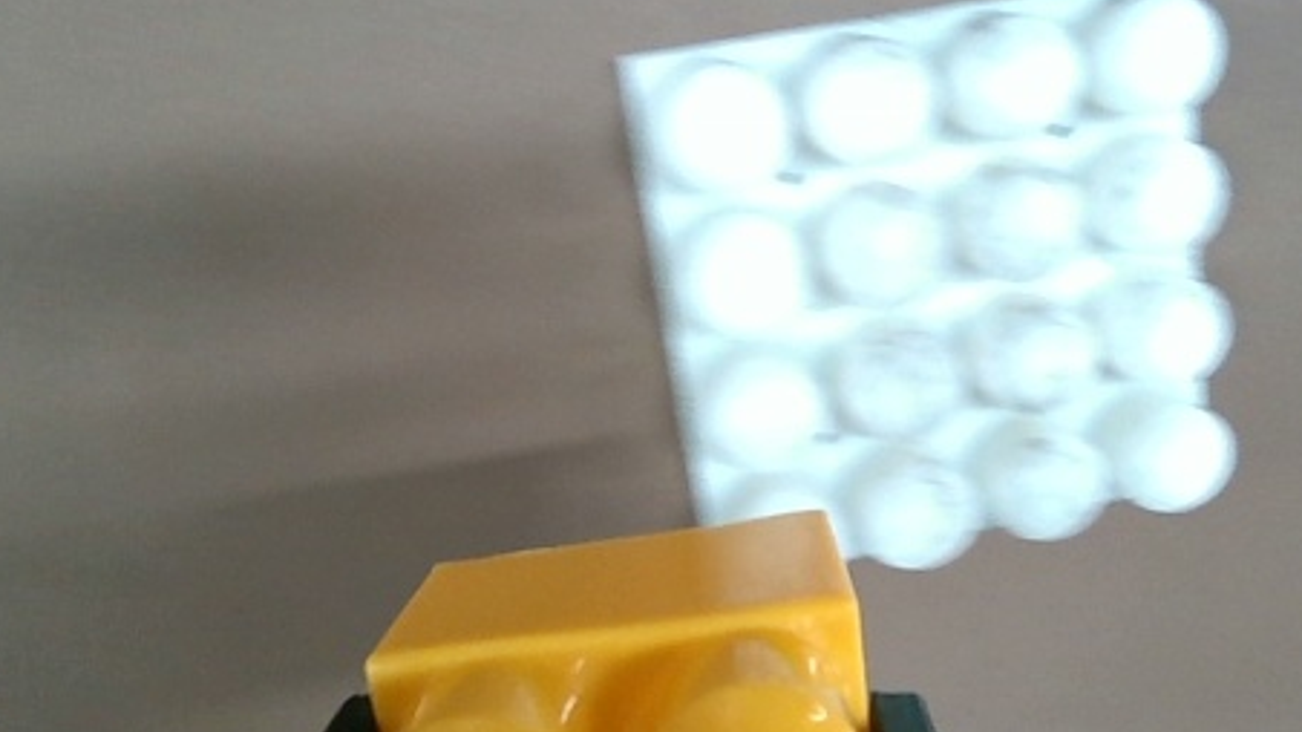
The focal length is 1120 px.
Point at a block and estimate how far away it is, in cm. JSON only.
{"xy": [946, 327], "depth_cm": 25.6}
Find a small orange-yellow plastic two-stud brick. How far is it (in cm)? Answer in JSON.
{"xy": [638, 693], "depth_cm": 13.9}
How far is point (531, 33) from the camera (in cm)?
23.7
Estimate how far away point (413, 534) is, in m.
0.263
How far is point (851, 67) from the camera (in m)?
0.229
